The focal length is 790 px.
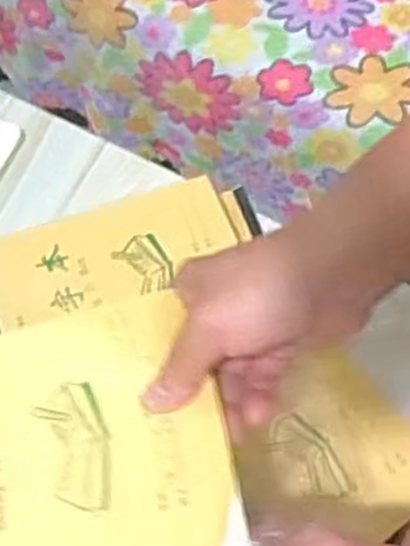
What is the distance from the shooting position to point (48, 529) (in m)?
0.371

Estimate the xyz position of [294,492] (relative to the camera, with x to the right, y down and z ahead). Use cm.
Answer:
(5.7, 14.2, 52.0)

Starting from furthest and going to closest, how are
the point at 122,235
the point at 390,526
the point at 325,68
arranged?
the point at 325,68
the point at 122,235
the point at 390,526

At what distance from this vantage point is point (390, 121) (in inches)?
35.69

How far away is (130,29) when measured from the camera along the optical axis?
0.956 metres

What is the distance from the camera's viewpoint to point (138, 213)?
574mm

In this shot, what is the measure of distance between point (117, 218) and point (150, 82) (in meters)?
0.482

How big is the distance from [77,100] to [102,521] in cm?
86.0

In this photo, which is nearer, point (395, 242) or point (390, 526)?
point (395, 242)

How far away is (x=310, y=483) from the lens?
0.524 m

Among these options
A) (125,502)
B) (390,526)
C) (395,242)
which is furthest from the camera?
(390,526)

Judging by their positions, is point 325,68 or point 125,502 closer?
point 125,502

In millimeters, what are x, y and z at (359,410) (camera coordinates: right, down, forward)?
(105, 93, 549)

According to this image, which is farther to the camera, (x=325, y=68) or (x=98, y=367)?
(x=325, y=68)

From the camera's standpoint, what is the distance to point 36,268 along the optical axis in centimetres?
54.7

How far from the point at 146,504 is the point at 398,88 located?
2.216ft

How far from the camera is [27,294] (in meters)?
0.537

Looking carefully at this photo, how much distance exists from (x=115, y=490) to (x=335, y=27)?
2.331ft

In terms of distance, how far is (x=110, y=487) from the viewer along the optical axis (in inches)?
14.70

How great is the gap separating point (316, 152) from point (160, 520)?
0.670 metres

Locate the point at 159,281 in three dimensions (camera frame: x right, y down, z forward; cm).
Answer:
(-3.2, 0.6, 55.2)

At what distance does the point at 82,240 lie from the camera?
0.559 m

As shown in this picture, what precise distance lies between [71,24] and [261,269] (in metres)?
0.761
